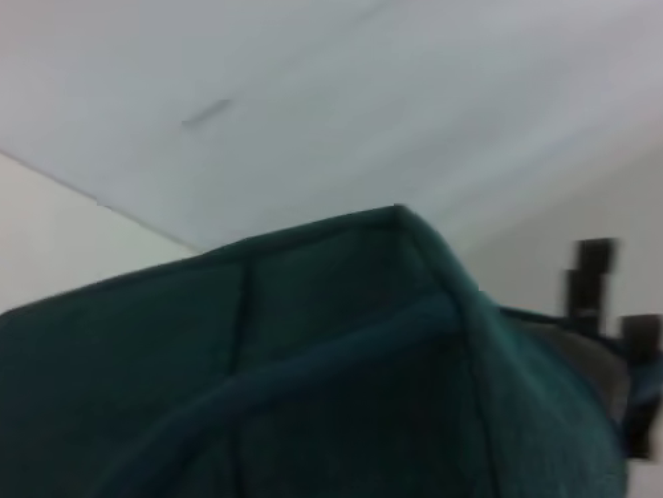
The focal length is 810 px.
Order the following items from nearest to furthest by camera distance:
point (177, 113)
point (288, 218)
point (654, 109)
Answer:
point (177, 113) → point (288, 218) → point (654, 109)

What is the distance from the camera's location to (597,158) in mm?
1474

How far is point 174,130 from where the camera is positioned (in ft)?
2.118

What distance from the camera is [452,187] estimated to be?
1191 millimetres

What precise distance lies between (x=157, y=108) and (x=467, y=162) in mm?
593

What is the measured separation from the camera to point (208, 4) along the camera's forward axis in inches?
20.60

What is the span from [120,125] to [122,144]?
0.029 metres

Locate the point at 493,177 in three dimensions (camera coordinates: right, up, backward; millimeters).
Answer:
(247, 109, -1248)

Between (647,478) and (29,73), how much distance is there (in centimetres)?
148.1

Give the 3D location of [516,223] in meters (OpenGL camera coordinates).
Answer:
(0.382, 0.052, -1.695)

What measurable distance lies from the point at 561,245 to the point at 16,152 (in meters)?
1.317

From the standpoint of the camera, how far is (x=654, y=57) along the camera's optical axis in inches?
42.48

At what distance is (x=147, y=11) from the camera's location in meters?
0.499

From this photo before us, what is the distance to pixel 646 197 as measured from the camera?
1.667 meters

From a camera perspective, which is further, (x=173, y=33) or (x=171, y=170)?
(x=171, y=170)

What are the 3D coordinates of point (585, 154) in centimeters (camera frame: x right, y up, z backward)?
(42.8, 15.9, -139.8)

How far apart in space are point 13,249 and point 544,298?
133.7 centimetres

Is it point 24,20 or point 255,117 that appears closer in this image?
point 24,20

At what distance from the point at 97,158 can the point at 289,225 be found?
38.7cm

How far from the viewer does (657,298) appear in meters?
1.642

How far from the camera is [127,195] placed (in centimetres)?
71.3

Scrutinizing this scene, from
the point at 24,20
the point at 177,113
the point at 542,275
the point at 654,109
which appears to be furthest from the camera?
the point at 542,275

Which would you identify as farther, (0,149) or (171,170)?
(171,170)
